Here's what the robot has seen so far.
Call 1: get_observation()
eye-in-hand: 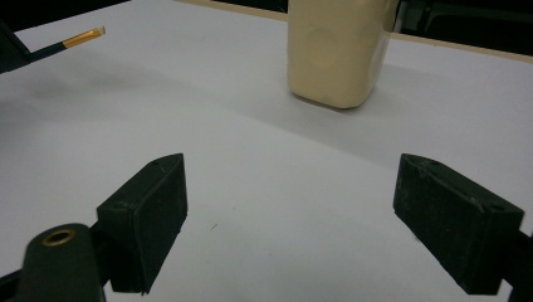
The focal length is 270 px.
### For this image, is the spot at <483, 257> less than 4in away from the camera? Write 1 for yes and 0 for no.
1

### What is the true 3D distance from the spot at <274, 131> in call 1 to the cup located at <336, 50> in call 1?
3.5in

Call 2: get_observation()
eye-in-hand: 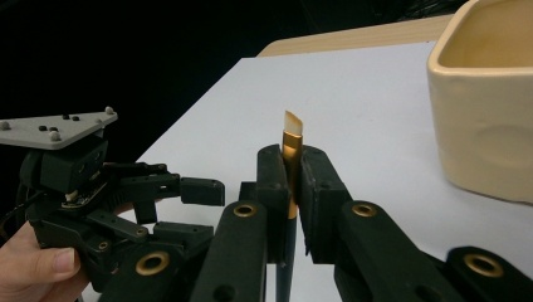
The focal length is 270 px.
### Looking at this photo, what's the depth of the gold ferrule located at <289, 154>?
4.0in

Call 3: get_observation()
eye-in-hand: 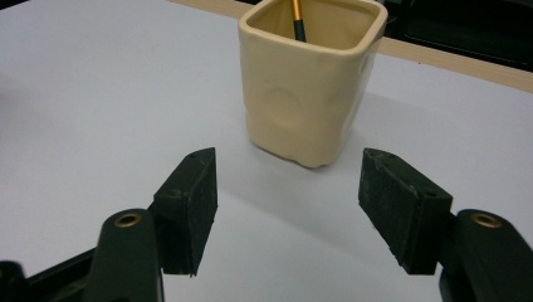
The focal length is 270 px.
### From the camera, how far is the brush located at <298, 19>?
8.1in

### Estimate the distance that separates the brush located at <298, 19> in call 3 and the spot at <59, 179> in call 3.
9.2in

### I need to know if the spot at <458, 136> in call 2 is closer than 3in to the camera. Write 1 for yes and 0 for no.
0

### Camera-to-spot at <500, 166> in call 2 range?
6.4in

